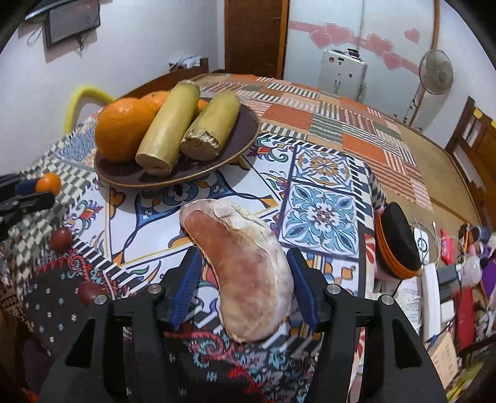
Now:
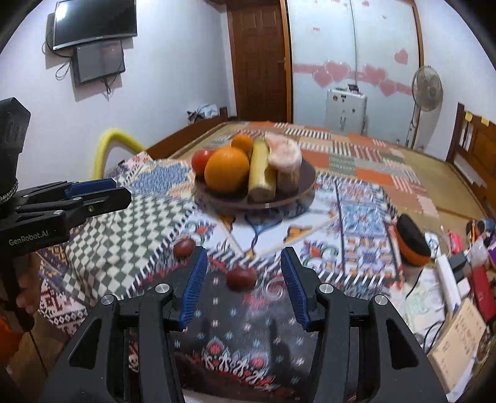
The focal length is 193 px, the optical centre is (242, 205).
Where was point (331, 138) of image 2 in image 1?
[319, 98]
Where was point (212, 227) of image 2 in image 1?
[97, 211]
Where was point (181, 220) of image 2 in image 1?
[77, 198]
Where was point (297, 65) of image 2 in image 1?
[293, 22]
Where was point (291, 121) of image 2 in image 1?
[281, 78]
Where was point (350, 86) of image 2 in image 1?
[350, 50]
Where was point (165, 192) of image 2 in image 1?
[82, 160]
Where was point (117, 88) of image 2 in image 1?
[91, 43]
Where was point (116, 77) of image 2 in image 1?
[91, 32]
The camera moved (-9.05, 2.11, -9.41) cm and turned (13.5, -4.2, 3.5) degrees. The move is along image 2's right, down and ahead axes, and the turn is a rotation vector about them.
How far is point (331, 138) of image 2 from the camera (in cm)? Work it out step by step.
Match in image 1: (319, 98)
Lens distortion: too large to triangulate
Depth ≈ 103.4 cm
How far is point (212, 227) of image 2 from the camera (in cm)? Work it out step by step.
Match in image 1: (97, 211)
Lens distortion: too large to triangulate
Depth ≈ 24.7 cm
